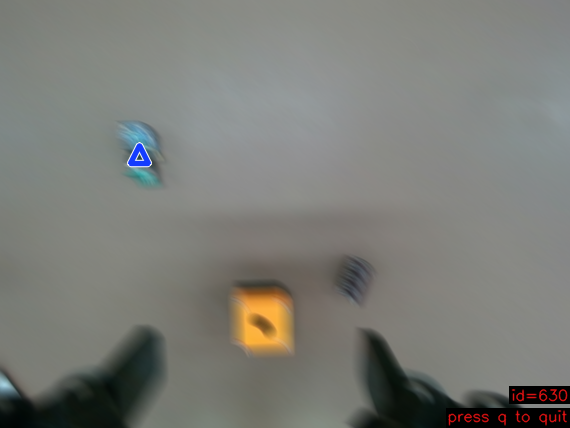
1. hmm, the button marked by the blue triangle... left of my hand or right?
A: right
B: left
B
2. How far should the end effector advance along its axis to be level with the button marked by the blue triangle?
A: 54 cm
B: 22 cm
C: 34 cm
C
